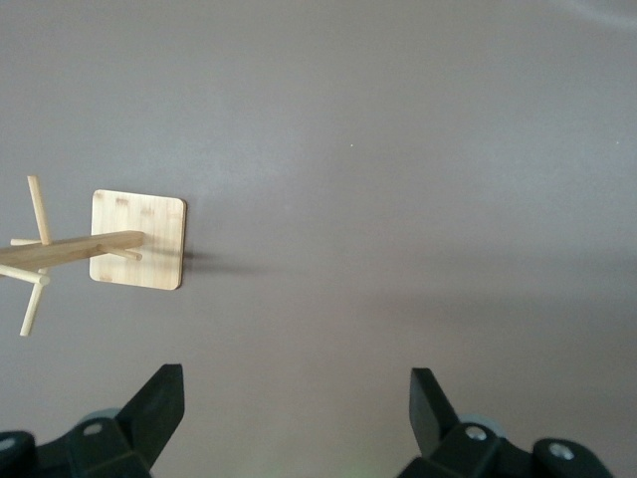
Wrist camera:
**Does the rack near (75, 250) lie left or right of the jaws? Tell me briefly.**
From what I can see, left.

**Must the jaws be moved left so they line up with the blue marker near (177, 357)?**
There isn't a blue marker in this view.

